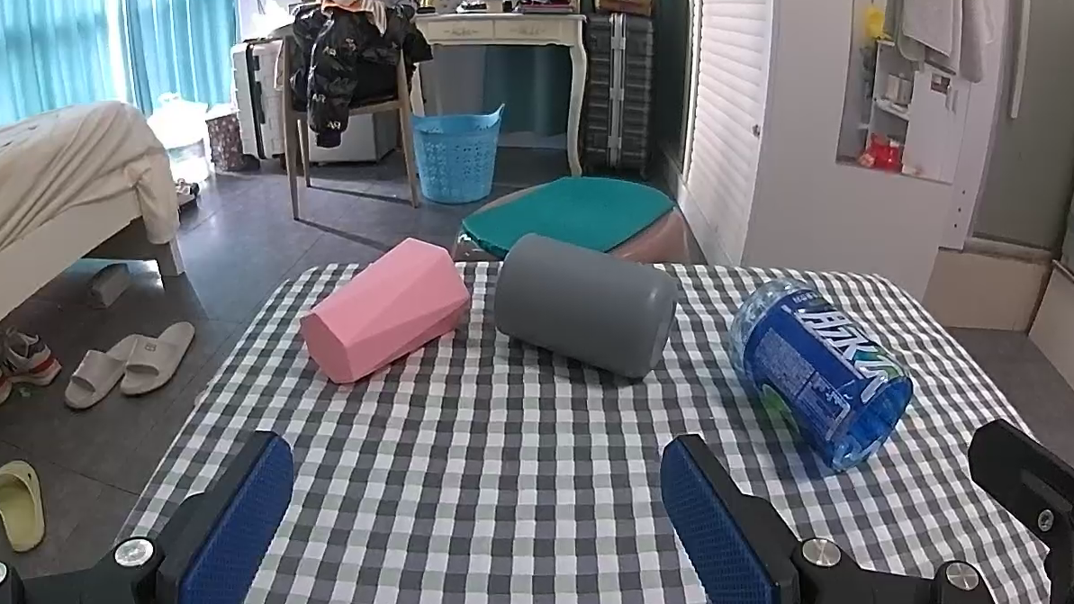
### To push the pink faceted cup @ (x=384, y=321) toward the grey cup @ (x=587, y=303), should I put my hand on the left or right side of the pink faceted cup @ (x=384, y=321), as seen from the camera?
left

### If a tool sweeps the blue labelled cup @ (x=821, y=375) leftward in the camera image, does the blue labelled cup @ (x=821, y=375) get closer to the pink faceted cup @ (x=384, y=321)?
yes

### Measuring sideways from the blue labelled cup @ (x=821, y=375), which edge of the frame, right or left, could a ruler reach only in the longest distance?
left

